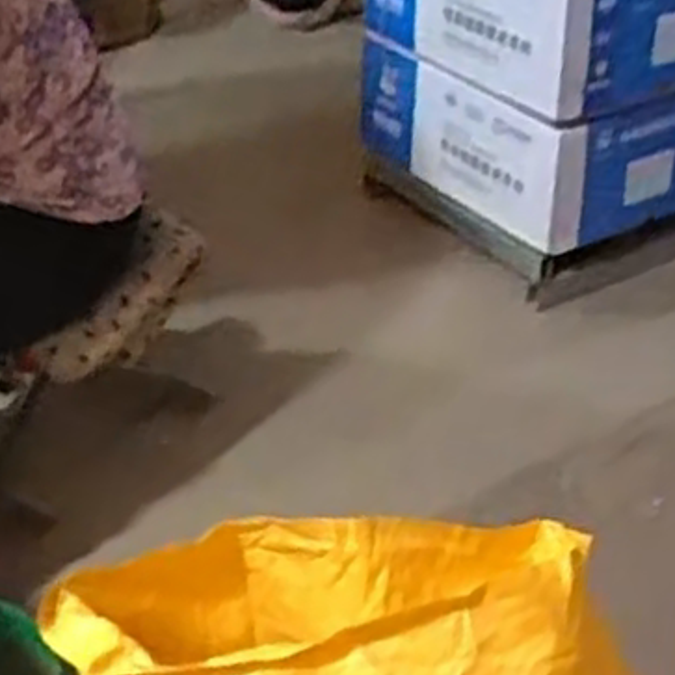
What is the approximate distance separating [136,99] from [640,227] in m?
0.931

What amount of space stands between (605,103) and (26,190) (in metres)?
0.770

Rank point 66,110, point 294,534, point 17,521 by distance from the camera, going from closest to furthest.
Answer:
point 294,534, point 66,110, point 17,521

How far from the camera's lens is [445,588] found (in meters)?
0.844

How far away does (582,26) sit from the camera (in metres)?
1.514

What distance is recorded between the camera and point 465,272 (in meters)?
1.799

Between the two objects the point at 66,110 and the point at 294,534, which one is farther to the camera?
the point at 66,110

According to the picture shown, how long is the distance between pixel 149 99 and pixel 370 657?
1.633 metres

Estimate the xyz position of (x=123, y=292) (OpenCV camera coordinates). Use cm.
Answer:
(-21.7, -4.5, 125.3)

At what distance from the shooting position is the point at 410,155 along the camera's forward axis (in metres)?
1.951

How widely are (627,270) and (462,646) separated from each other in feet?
3.780

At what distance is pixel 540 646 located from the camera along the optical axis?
27.75 inches

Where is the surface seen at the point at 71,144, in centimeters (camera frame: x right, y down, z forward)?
(-24.7, -17.9, 115.3)

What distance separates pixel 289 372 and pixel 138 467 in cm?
27.8

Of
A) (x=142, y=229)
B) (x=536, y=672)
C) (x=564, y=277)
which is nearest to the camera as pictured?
(x=536, y=672)

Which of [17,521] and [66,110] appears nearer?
[66,110]

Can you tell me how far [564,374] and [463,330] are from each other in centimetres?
17.6

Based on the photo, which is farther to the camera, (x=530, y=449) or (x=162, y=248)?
(x=530, y=449)

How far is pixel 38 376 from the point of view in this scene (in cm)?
123.0

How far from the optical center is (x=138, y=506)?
150.0 cm

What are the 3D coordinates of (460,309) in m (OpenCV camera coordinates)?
(0.167, -0.037, 1.714)

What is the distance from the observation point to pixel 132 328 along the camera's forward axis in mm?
1268

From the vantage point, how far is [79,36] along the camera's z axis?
1161mm
